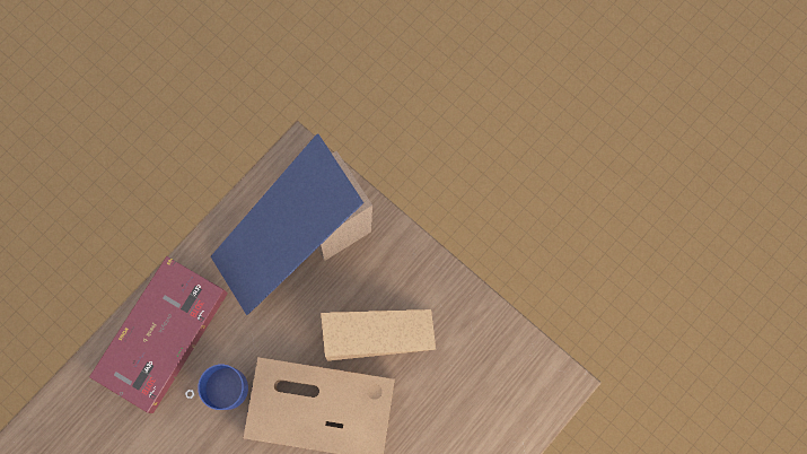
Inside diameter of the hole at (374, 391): 1.7 cm
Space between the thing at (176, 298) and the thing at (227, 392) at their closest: 3.5 cm
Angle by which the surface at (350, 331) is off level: 30°
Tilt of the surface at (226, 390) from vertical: 90°
